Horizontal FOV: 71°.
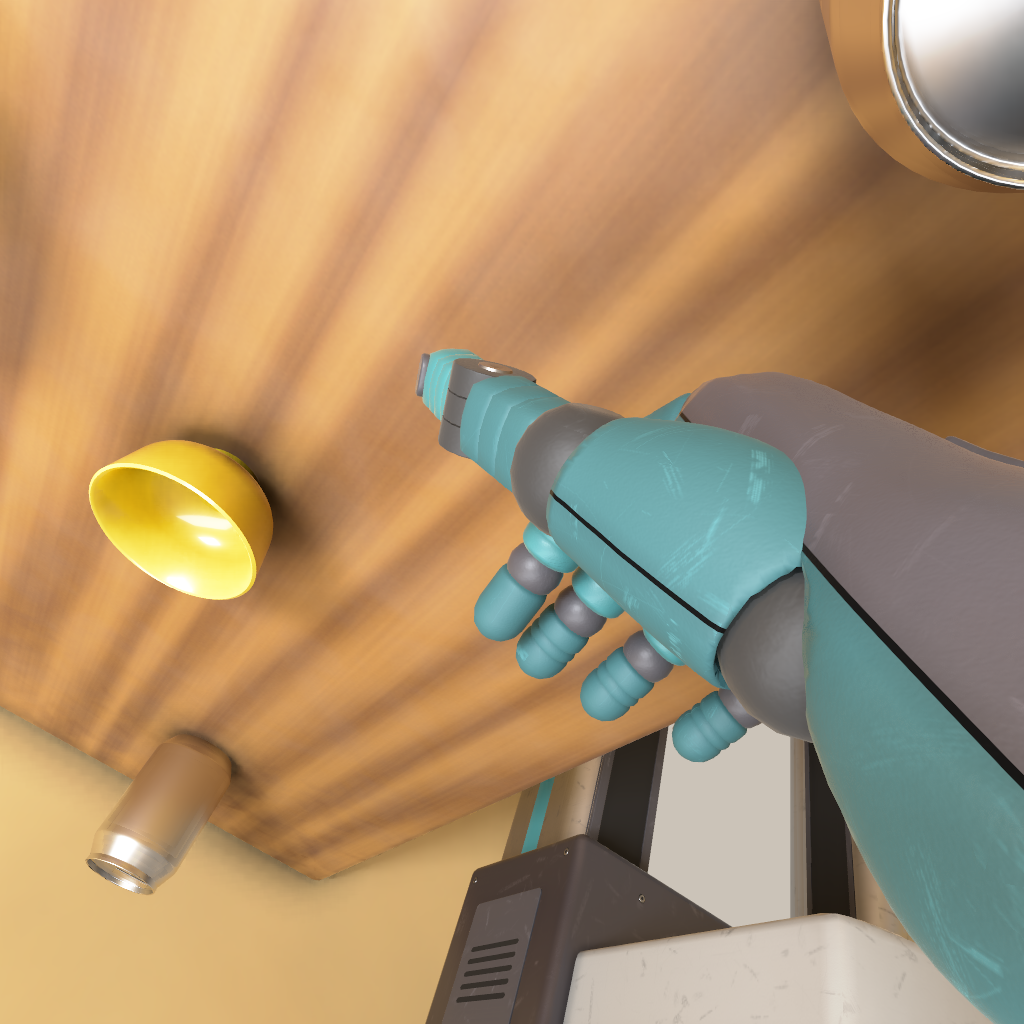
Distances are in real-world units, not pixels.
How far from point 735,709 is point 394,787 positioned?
37.6 cm

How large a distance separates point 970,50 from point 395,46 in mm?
151

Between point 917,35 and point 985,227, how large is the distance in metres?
0.115

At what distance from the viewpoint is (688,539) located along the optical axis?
8.6cm

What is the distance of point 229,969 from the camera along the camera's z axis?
60.8cm

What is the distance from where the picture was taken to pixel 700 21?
0.170m

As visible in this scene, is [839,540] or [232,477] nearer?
[839,540]

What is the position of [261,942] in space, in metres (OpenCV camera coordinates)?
(-0.221, 0.380, 0.631)

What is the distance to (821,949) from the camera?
1.027 feet

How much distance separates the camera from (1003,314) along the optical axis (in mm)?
192

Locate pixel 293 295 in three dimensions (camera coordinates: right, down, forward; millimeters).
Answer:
(-77, -76, 252)

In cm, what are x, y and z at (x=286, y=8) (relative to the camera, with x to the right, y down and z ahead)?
(-6.1, -13.6, 19.3)

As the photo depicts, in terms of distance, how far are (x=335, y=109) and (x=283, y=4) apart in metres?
0.027

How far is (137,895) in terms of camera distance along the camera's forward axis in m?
0.599

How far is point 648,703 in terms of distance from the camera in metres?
0.348

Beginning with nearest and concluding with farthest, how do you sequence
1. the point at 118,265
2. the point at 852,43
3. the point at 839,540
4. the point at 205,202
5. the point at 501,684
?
the point at 839,540, the point at 852,43, the point at 205,202, the point at 118,265, the point at 501,684

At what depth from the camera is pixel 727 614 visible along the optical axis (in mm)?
81

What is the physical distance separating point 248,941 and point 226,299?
59.6cm

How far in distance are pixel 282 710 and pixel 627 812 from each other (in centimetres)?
28.7

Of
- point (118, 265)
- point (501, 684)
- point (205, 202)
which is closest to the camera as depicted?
point (205, 202)

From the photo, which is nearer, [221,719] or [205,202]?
[205,202]

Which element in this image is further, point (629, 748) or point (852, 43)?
point (629, 748)

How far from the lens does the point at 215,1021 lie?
58.5 cm
